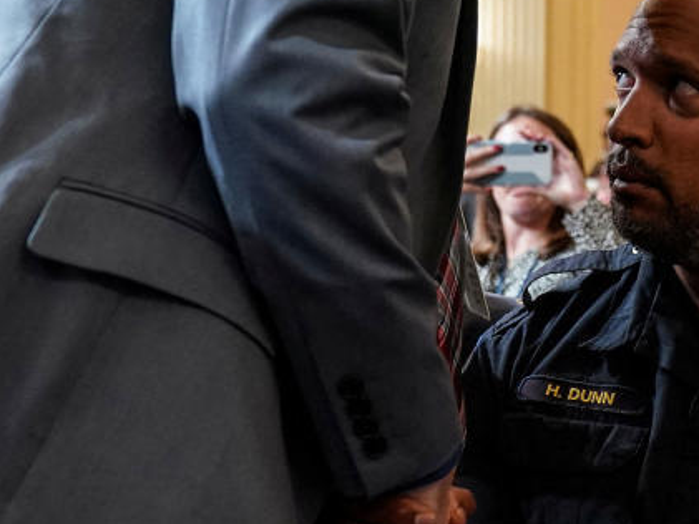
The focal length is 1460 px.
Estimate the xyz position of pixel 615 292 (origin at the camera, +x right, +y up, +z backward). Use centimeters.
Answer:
(30, -4, -166)

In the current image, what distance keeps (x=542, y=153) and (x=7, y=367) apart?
2.56 m

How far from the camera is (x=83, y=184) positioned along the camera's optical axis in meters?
0.91

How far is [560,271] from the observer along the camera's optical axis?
5.80 ft

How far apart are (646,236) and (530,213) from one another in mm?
1951

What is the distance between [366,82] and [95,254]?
19 cm

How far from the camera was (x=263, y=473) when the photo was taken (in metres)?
0.93

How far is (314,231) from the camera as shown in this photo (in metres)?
0.87

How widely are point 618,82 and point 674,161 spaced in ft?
0.45

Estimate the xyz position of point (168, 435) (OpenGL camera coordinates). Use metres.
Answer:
(-0.11, -0.10, -0.90)

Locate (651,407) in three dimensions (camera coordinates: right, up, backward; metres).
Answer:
(0.32, -0.15, -1.53)

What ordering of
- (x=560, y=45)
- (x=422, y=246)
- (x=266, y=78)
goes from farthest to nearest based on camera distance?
(x=560, y=45), (x=422, y=246), (x=266, y=78)

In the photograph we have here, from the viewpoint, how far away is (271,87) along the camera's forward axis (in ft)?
2.81

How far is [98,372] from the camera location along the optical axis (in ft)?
2.97

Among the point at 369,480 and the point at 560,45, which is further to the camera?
the point at 560,45

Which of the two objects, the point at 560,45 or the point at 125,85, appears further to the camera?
the point at 560,45

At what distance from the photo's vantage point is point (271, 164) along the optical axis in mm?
863

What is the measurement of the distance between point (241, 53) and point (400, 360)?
219 millimetres

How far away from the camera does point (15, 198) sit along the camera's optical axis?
91 centimetres

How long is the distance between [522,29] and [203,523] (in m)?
9.59

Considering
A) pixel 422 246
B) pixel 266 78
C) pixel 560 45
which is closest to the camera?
pixel 266 78

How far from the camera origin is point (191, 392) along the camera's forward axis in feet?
2.96
